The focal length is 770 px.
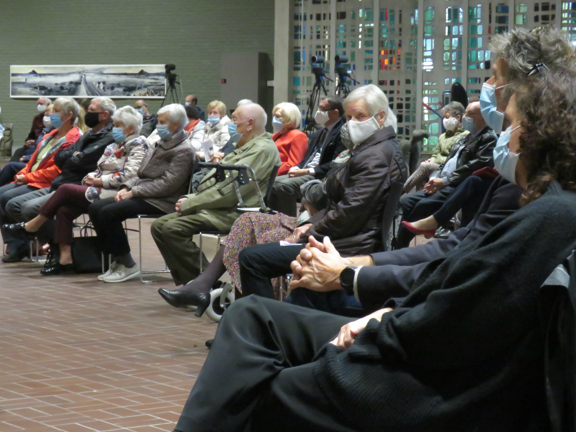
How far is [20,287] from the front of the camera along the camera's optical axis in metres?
5.83

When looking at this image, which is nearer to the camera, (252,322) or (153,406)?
(252,322)

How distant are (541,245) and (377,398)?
0.45 m

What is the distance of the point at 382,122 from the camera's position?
154 inches

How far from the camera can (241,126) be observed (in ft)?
17.3

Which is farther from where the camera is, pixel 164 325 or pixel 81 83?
pixel 81 83

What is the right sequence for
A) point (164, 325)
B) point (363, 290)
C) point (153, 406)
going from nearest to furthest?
1. point (363, 290)
2. point (153, 406)
3. point (164, 325)

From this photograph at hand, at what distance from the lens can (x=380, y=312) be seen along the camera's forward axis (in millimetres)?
1834

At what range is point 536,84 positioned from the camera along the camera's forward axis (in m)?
1.58

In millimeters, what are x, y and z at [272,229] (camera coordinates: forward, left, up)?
(4059, 82, -71)

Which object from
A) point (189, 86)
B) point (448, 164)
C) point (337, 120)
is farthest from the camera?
point (189, 86)

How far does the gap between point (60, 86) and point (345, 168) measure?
15238 mm

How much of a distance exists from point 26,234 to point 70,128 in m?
1.10

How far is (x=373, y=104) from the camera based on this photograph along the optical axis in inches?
153

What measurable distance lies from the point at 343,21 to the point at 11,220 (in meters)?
8.07

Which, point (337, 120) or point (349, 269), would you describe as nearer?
point (349, 269)

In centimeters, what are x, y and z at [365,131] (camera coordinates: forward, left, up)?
(385, -39, 42)

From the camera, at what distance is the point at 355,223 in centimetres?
358

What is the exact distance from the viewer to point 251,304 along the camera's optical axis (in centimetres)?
183

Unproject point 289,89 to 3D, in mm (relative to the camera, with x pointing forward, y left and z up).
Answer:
(14118, -27, 2332)

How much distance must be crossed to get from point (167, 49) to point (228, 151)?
10.1 metres

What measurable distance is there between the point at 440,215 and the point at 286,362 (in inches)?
122

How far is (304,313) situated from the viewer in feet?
6.25
